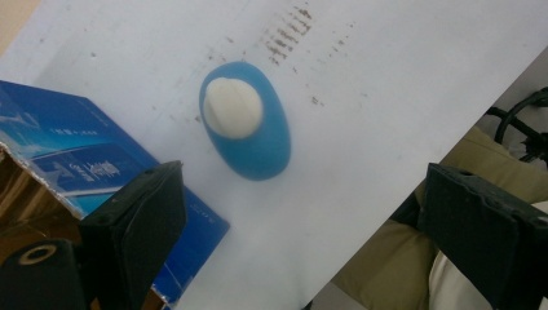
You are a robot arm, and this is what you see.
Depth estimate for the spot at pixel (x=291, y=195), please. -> 35.0cm
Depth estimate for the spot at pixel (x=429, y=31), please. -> 32.8cm
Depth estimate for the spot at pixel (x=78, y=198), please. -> 19.7cm
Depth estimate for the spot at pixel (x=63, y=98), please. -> 30.5cm
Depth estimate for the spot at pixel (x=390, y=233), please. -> 50.5cm
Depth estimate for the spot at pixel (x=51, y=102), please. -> 27.7cm
